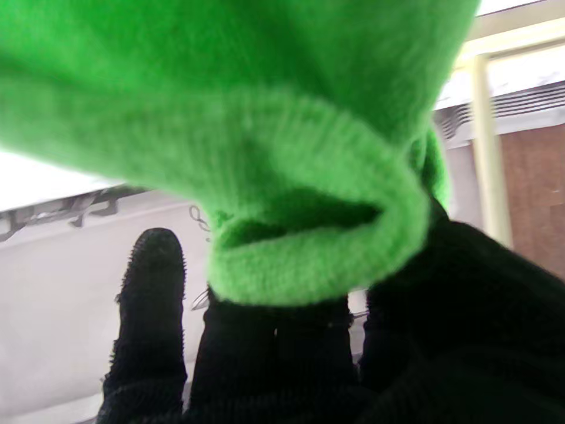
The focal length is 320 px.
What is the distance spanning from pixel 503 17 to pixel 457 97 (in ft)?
0.731

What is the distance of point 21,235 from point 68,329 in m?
0.167

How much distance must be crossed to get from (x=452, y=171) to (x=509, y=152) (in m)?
0.096

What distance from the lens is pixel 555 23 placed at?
21.2cm

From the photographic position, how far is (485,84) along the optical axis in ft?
0.809

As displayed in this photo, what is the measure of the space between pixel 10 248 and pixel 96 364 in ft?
0.748

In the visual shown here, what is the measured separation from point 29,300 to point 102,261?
0.398ft

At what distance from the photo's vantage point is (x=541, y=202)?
1.563 feet

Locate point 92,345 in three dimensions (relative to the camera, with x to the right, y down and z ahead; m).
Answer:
(-0.281, 0.198, 0.493)

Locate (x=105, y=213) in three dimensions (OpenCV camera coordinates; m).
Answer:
(-0.273, 0.003, 0.521)

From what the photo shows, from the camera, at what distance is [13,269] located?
0.520 meters

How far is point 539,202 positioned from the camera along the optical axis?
476 millimetres

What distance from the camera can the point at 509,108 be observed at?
470 mm

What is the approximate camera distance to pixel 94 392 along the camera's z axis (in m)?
0.484

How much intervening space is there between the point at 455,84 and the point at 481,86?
0.134 m

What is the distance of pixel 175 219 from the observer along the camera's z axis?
0.520 metres

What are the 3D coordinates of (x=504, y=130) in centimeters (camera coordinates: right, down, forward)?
(34.6, -12.7, 47.6)

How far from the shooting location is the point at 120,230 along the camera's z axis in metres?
0.517
